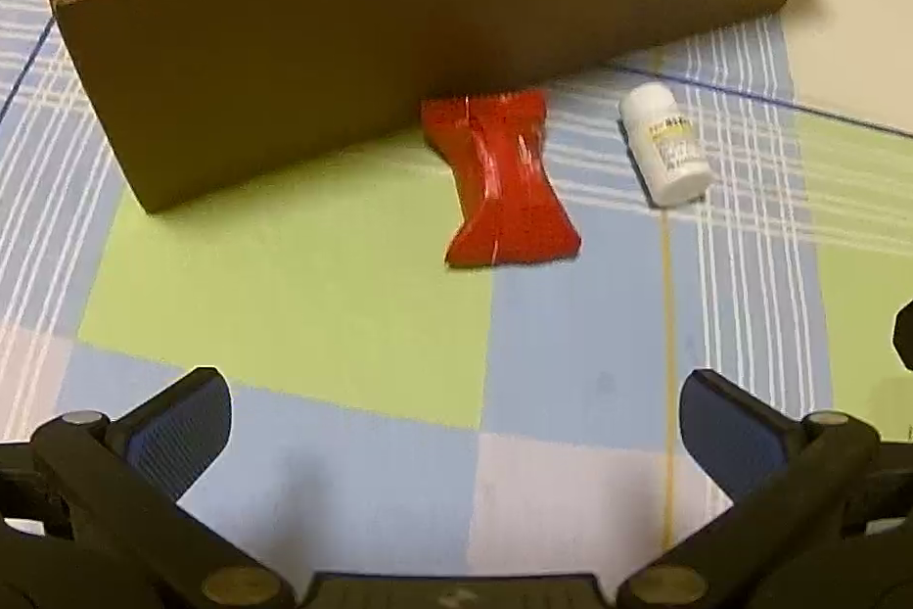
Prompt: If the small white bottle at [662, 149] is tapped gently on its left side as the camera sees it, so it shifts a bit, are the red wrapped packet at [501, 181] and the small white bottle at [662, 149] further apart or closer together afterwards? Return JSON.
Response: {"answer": "further apart"}

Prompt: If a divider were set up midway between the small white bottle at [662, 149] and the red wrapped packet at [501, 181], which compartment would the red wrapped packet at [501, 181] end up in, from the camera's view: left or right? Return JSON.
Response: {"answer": "left"}

